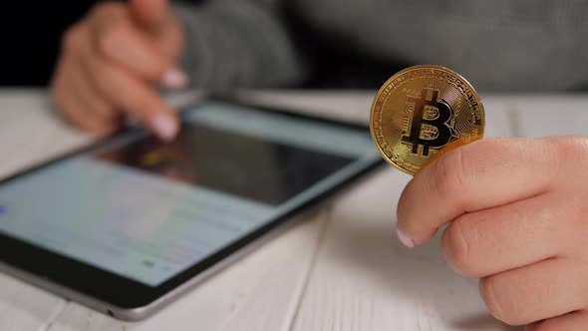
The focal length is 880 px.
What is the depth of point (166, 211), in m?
0.39
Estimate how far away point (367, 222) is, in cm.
39.9
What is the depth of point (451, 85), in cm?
29.8
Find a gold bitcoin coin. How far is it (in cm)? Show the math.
Location: (425, 116)
Endpoints: (373, 139), (475, 92)
Size in the image = √((475 - 373)² + (139 - 92)²) = 112 px
True size ≈ 3.9 cm
Depth = focal length · true size / size in the image = 880 · 3.9 / 112 = 30.6 cm
